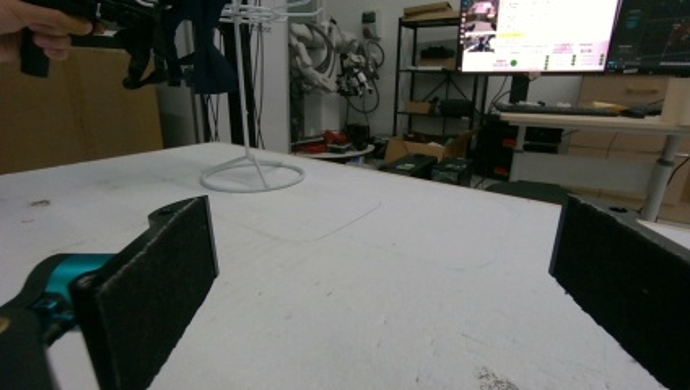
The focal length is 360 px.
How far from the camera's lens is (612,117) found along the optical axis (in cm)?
130.2

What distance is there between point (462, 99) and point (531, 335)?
301.5cm

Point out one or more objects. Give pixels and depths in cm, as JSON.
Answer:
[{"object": "monitor", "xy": [537, 31], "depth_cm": 148.3}]

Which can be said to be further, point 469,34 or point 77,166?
point 469,34

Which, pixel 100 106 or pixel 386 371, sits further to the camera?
pixel 100 106

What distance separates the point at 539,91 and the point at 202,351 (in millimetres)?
3112

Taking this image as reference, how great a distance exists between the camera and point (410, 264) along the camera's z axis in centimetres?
26.7

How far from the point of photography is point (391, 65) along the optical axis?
3.31 metres

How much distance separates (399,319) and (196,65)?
37.7 cm

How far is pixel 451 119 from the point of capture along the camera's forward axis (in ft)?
10.19

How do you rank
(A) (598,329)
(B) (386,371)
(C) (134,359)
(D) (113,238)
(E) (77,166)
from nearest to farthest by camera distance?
(C) (134,359) < (B) (386,371) < (A) (598,329) < (D) (113,238) < (E) (77,166)

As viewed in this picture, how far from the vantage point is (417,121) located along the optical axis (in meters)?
3.32

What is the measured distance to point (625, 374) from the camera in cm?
17.0

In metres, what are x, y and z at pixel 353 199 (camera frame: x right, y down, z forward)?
(0.010, 0.006, 0.406)

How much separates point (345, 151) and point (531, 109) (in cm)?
181.5

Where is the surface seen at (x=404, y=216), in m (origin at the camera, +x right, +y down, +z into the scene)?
(0.059, 0.023, 0.355)

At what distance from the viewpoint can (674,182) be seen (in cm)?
203.8

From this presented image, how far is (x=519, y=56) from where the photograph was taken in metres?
1.54
